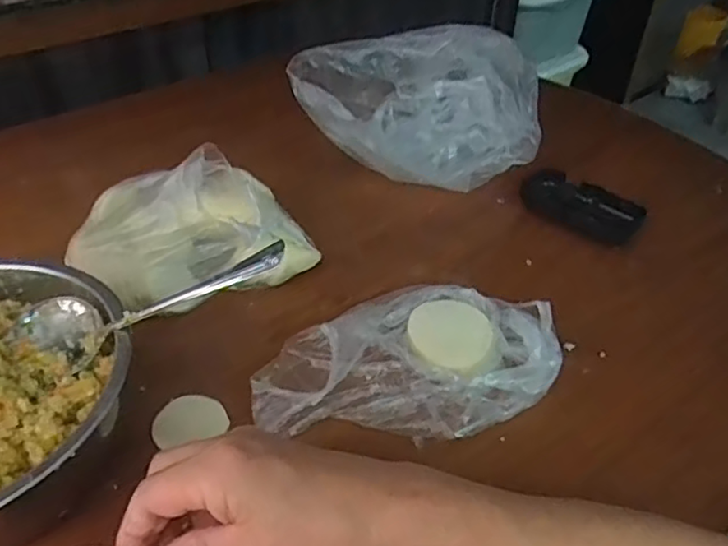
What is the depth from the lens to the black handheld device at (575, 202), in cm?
58.5
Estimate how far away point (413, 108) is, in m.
0.554
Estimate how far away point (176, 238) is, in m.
0.444
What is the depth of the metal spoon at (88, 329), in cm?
34.3
